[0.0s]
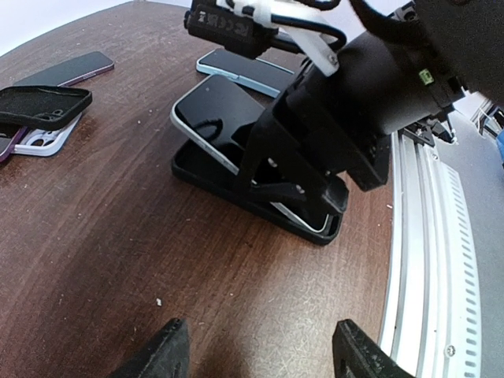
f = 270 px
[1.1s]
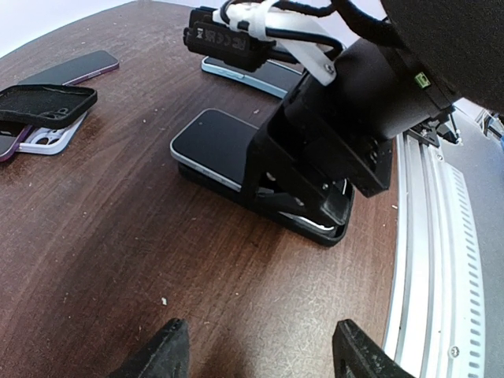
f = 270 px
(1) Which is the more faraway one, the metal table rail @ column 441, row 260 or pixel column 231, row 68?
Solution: Pixel column 231, row 68.
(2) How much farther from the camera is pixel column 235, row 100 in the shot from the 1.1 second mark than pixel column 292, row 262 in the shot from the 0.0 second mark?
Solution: 108 millimeters.
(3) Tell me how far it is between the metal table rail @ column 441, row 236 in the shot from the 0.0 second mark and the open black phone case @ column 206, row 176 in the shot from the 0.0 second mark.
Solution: 250 millimeters.
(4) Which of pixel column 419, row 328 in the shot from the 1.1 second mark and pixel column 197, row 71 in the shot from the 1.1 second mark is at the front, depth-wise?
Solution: Pixel column 419, row 328 in the shot from the 1.1 second mark.
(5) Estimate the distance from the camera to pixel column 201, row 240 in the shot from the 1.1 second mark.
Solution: 184 millimeters.
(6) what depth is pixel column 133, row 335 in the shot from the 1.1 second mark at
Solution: 134 millimeters.
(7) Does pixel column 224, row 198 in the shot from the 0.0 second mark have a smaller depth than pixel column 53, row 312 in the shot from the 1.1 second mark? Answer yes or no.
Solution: No.
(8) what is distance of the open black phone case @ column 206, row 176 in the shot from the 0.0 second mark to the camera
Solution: 214 millimeters.
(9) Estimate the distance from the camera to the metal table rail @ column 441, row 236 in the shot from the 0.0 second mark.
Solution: 240 millimeters.
